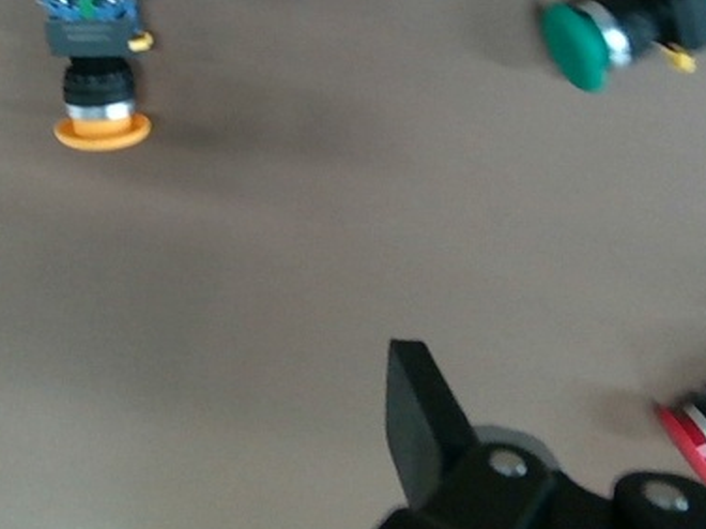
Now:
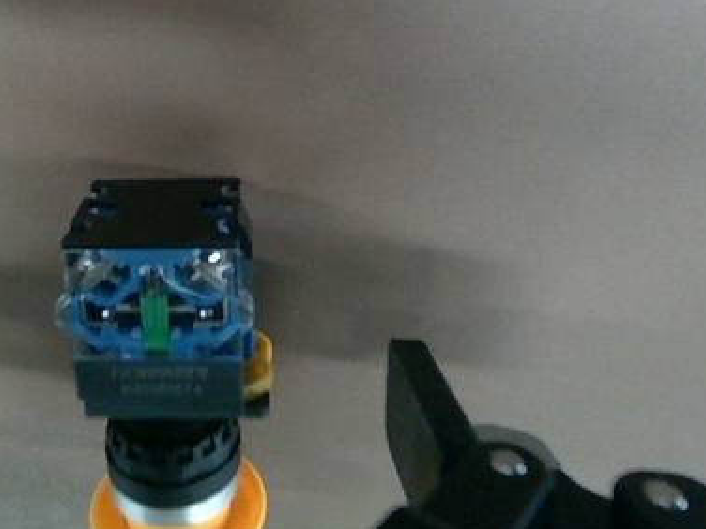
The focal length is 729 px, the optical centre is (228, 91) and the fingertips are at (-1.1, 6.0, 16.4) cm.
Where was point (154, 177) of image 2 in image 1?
out of view
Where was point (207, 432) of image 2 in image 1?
[113, 69]
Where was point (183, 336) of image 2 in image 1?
[99, 9]
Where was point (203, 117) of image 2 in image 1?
out of view
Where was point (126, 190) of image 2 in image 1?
out of view
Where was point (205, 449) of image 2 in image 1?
[113, 78]
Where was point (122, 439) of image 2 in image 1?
[70, 74]
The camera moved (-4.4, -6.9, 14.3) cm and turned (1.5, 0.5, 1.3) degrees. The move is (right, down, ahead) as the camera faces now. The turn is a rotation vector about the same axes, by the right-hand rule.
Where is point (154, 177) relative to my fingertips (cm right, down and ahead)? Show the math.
Same point in image 1: out of view, so can't triangulate
Depth ≈ 15.4 cm
Right of the camera = (x - centre x) * depth / focal length = (154 - 228) * 15.4 / 729 = -1.6 cm
Down from the camera = (y - centre y) * depth / focal length = (177 - 91) * 15.4 / 729 = 1.8 cm
From the fingertips = (right, down, depth) - fingertips = (-1.6, 1.8, 15.4) - (-1.1, 6.0, 16.4) = (-0.5, -4.2, -1.0) cm
Would the fingertips close on that exact spot? no
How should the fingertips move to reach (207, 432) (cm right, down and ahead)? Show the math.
Same point in image 1: (113, 69)
Lens distortion: small
Without the rotation = (113, 69) rotated by (-1.5, -0.5, -1.3) degrees = (106, 91)
Shift in y = 91 - 432 = -341 px
Pixels from centre = 91 - 91 = 0 px
Depth = (focal length * move down - pixels from centre * move ahead) / shift = (729 * (-6.9) - 0 * 14.3) / (-341) = (-5030.1 - 0) / (-341) = -5030.1 / (-341) = 14.8 cm
Right of the camera = (x - centre x) * depth / focal length = (207 - 228) * 14.8 / 729 = -0.4 cm
Down from the camera = (y - centre y) * depth / focal length = (432 - 91) * 14.8 / 729 = 6.9 cm
From the fingertips = (right, down, depth) - fingertips = (-0.4, 6.9, 14.8) - (-1.1, 6.0, 16.4) = (0.7, 0.9, -1.6) cm
Would the fingertips close on that exact spot? yes
